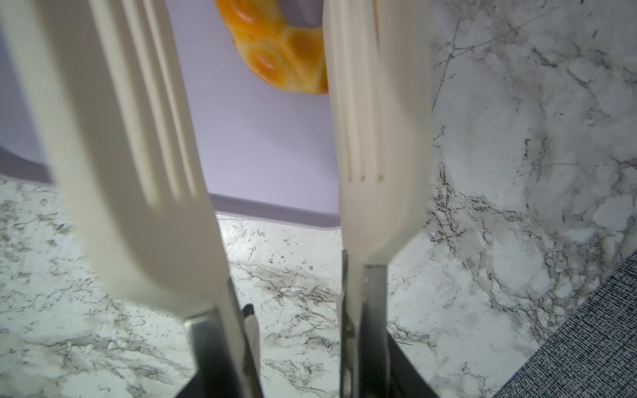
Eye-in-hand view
**Question:** I'm wondering how far the point at x=396, y=319 is from the point at x=476, y=41.
A) 25.2 centimeters
B) 13.0 centimeters
C) 6.7 centimeters
**Answer:** A

**Question:** Depth to the point at x=311, y=62, please.
A) 13.2 centimeters
B) 19.2 centimeters
**Answer:** A

**Question:** How far is the point at x=396, y=319 from where the picture was taken?
A) 37.8 centimeters
B) 58.7 centimeters
C) 24.4 centimeters
D) 91.1 centimeters
**Answer:** C

**Question:** Find out if the point at x=75, y=250 is farther than 10 centimeters from the camera
A) Yes
B) No
**Answer:** A

**Question:** Please tell me the depth of the point at x=567, y=49 as seen from the camera.
A) 7.3 centimeters
B) 18.3 centimeters
C) 11.5 centimeters
**Answer:** B

**Question:** What's the camera's distance to the point at x=539, y=92?
A) 19.1 centimeters
B) 9.2 centimeters
**Answer:** A

**Question:** Is the point at x=295, y=15 less than 8 centimeters away from where the picture was taken?
A) Yes
B) No
**Answer:** B

**Question:** If you stretched a string from the point at x=567, y=49 straight to the point at x=311, y=62, how long would it be?
A) 11.2 centimeters
B) 22.1 centimeters
**Answer:** B

